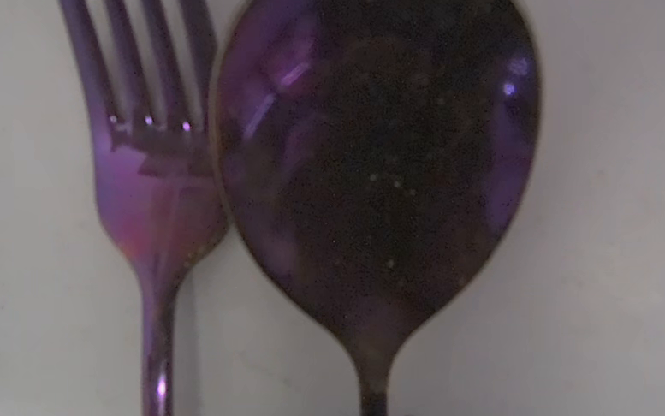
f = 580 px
Question: So how far away from us is the purple spoon at [376, 109] in this picture? Use millimetres. Roughly is fine.
Answer: About 73 mm.

Question: So how far away from us is the purple fork at [145, 146] in this picture? Use millimetres. Roughly is fine.
Answer: About 92 mm.

Question: So how far away from us is pixel [363, 122] in this picture? Use millimetres. Roughly is fine.
Answer: About 74 mm.

